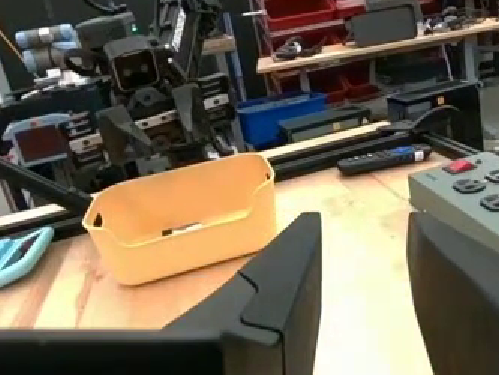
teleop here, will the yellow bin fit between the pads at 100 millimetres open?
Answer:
No
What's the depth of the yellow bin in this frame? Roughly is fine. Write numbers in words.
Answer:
Six hundred fifteen millimetres
